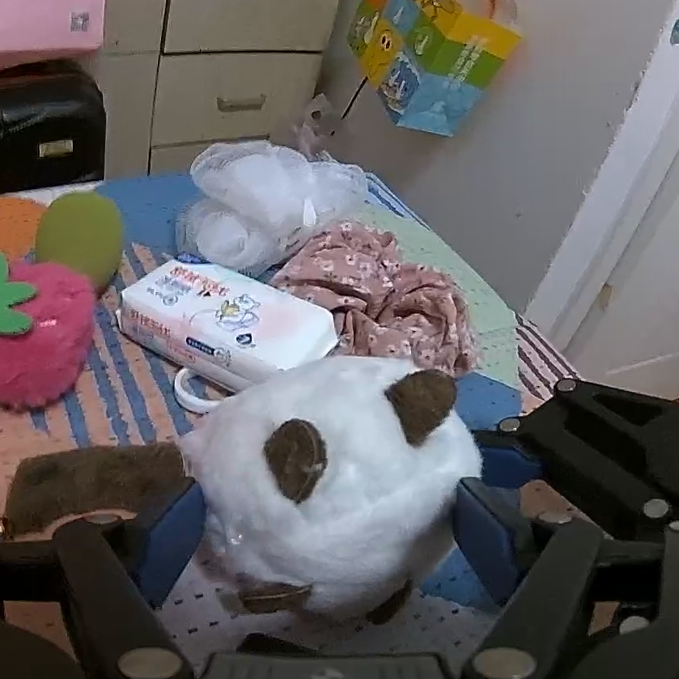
### Please report the distance between the lens and the purple plush at 30,369. (Unit: cm)
18.4

### Tell me how far into the scene the green ball sits, measured from the camera. (Unit: cm)
23.6

### Across, is the white plush at 371,529 bigger than 8.8 cm?
No.

### Please report the distance between the lens and the white plush at 371,529. (Unit: cm)
13.0

